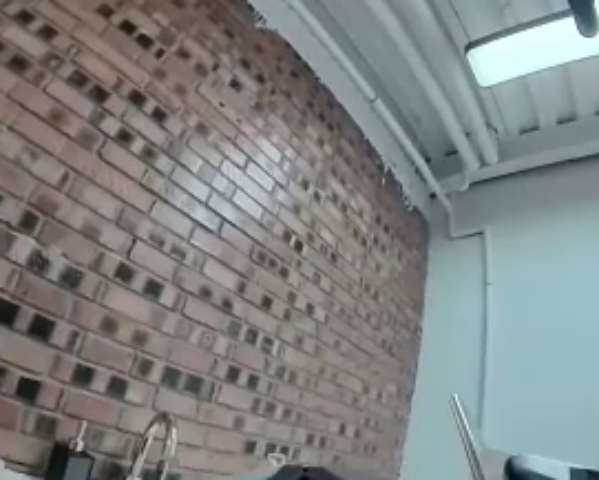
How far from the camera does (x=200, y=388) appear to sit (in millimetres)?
765

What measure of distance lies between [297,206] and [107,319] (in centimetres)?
72.8

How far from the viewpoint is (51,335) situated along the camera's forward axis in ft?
1.821

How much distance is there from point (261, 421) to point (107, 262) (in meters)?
0.610

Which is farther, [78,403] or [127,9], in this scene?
[127,9]

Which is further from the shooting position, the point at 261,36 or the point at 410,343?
the point at 410,343

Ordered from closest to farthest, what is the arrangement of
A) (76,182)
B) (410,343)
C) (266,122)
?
(76,182)
(266,122)
(410,343)

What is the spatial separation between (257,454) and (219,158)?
2.878 ft

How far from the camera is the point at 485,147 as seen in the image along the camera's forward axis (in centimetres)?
172.3

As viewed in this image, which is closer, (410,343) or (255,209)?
(255,209)

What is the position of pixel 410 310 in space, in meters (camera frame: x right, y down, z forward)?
(0.587, 0.362, 1.693)

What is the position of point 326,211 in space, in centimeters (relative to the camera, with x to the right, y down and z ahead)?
(10.2, -11.2, 130.4)

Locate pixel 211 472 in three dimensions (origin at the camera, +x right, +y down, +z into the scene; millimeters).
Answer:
(-233, 596, 720)

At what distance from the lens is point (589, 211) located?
147.0cm

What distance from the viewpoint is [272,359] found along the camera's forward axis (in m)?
0.960

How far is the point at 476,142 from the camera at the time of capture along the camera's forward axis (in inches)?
70.23

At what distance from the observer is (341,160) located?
146.2cm

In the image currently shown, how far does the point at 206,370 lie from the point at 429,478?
123.2 centimetres

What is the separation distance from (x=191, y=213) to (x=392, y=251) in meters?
1.092

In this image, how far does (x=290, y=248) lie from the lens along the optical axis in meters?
1.113

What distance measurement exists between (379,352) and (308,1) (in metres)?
1.713

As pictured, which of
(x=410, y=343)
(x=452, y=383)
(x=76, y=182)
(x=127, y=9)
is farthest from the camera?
(x=410, y=343)

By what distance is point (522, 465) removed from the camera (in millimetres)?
241
